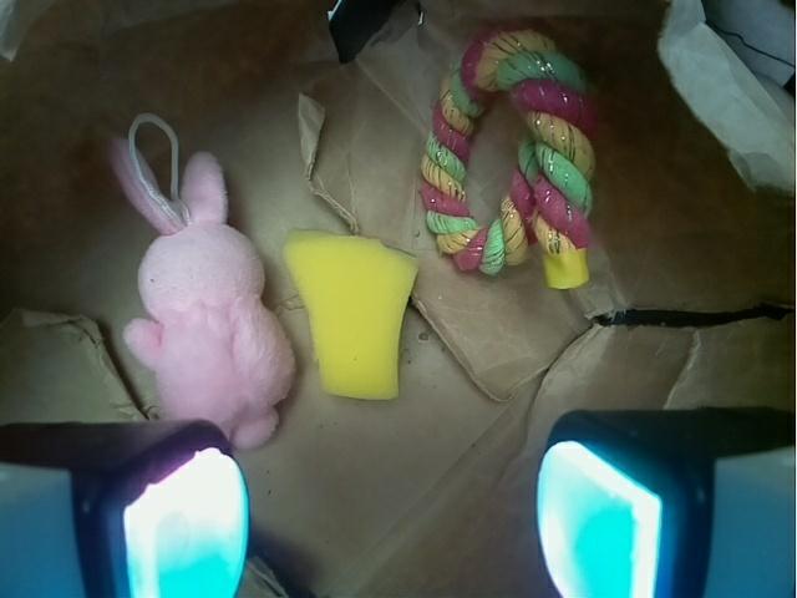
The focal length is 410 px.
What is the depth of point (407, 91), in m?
0.181
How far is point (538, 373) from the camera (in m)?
0.167
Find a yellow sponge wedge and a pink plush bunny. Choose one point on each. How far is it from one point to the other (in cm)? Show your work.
Yellow sponge wedge: at (353, 280), depth ≈ 13.7 cm
Pink plush bunny: at (217, 351), depth ≈ 12.2 cm
Gap across the image ≈ 4.5 cm
Depth gap = 13.7 − 12.2 = 1.5 cm
Straight-line distance = √(gap across the image² + depth gap²) = √(4.5² + 1.5²) = 4.7 cm
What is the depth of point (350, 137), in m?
0.176
